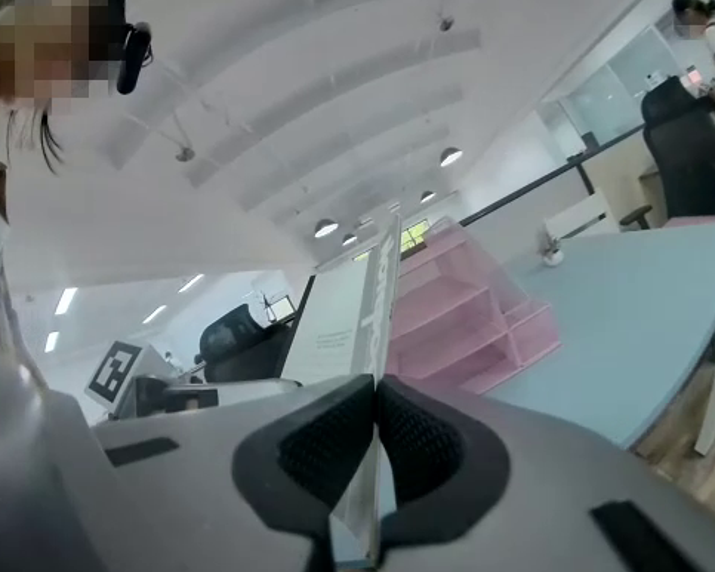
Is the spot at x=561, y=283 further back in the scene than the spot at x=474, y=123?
No

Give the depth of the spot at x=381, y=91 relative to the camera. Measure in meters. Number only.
2.78

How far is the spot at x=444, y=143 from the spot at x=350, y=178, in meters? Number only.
2.42

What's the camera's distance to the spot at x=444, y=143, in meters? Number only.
4.36

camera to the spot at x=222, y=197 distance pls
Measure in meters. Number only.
3.58

